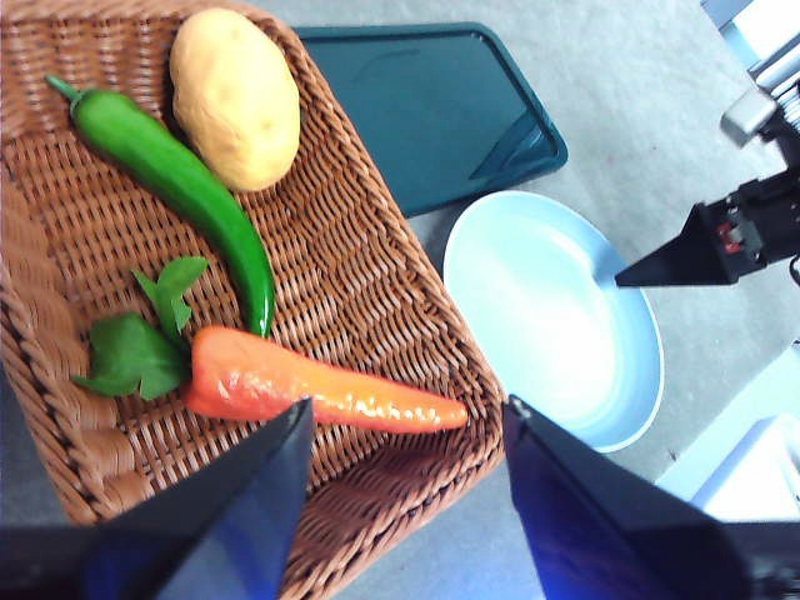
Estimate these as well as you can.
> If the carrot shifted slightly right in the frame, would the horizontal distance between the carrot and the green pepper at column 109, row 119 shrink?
No
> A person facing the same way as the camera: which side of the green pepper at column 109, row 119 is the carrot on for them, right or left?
Right
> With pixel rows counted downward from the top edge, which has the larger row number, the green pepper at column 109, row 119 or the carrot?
The carrot
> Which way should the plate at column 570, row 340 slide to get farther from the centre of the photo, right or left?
Right
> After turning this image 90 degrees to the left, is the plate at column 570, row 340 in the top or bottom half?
Top
